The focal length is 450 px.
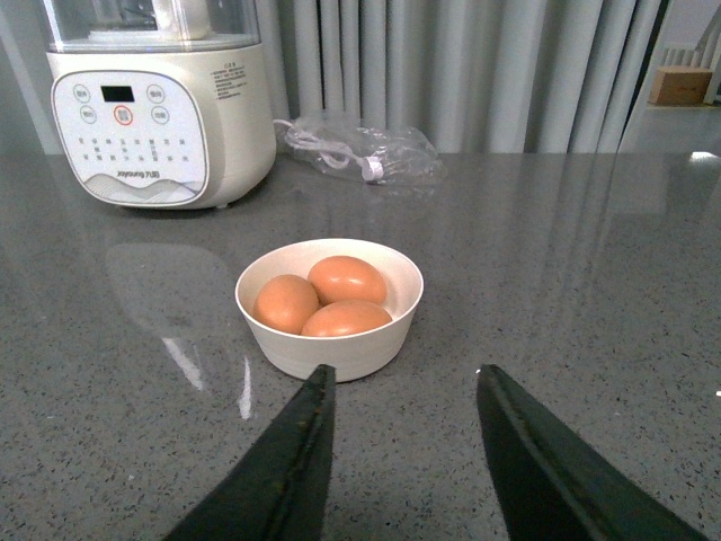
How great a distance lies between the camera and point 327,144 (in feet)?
2.106

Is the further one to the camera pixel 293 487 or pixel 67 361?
pixel 67 361

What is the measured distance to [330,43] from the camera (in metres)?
0.652

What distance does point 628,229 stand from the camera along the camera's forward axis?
1.528ft

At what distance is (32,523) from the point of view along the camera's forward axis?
0.665 ft

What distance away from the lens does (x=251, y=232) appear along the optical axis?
46.7 centimetres

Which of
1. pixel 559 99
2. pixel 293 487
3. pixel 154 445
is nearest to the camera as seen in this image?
pixel 293 487

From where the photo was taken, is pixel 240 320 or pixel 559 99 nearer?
pixel 240 320

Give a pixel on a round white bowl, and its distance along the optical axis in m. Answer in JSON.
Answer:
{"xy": [334, 344], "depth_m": 0.242}

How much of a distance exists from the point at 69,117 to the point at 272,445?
1.575 ft

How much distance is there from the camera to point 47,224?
49.2 cm

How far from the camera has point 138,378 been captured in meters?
0.283

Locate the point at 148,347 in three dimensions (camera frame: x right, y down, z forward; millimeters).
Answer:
(-147, 49, 308)

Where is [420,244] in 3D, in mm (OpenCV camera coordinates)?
(58, -32, 440)

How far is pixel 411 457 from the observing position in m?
0.230

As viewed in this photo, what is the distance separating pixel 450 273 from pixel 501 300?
0.055 metres

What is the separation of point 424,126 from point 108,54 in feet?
1.582

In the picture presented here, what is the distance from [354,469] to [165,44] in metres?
0.403
